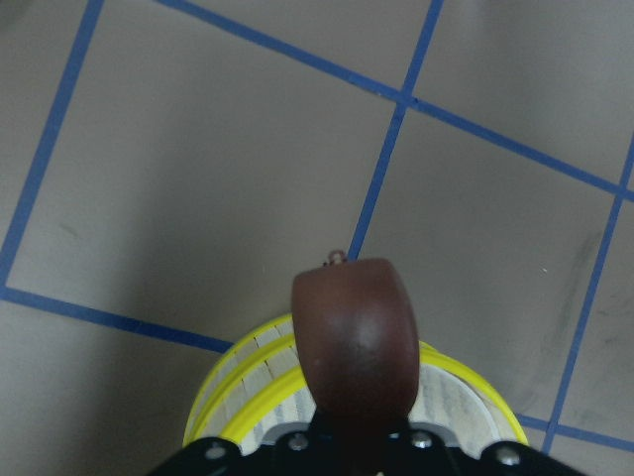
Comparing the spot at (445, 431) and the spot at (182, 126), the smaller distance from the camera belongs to the spot at (445, 431).
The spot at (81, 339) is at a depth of 33.1 cm.
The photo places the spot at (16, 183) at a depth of 31.7 cm.
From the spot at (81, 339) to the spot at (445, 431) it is 29.7 cm.
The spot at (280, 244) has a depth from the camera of 36.4 cm.
